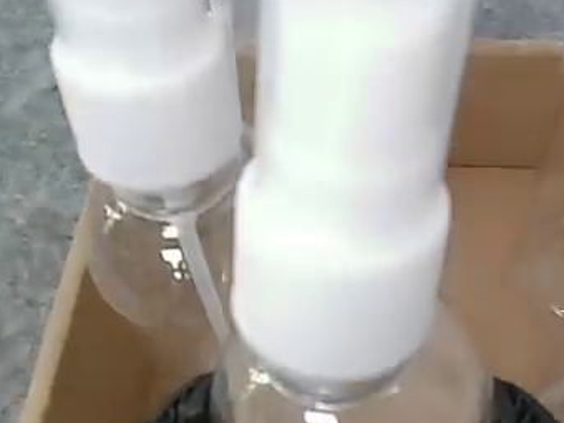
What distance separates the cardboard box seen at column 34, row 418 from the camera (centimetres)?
15 centimeters.

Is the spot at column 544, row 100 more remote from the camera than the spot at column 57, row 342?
Yes.

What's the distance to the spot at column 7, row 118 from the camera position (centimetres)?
27 centimeters.

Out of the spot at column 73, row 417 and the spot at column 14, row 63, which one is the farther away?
The spot at column 14, row 63.

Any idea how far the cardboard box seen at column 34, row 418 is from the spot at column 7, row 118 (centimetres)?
14 centimeters.

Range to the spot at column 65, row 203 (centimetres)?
25 centimeters.

